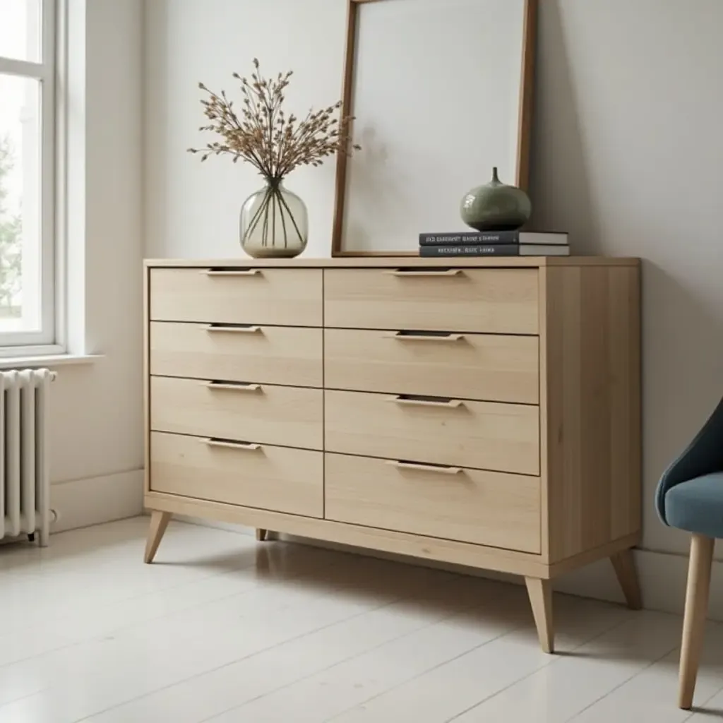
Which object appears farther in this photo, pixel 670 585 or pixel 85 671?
pixel 670 585

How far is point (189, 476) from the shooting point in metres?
3.04

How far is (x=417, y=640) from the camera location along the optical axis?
247 centimetres

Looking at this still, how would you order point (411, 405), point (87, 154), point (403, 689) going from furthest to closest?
1. point (87, 154)
2. point (411, 405)
3. point (403, 689)

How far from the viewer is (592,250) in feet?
9.00

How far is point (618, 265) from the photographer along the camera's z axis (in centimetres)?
259

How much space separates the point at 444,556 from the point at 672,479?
2.05 ft

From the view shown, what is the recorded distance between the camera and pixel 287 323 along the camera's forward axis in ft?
9.14

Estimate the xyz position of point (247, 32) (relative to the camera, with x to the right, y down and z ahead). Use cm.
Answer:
(-36, -103, 346)

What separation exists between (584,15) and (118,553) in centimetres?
198

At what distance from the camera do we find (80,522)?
3.59m

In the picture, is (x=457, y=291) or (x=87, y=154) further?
(x=87, y=154)

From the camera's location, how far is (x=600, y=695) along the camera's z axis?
84.4 inches

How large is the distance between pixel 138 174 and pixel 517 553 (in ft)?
6.63

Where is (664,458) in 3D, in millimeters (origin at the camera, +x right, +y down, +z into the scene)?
(735, 235, 2674)

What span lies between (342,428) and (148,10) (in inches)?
71.8

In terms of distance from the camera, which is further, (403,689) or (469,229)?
(469,229)

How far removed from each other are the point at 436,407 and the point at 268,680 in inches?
28.1

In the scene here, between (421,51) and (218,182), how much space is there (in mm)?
880

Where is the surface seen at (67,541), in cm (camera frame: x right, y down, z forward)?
(-91, 56, 342)

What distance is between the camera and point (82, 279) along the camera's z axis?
11.7ft

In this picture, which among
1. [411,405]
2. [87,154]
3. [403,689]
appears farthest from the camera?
[87,154]

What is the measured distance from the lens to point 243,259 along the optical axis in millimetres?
2846
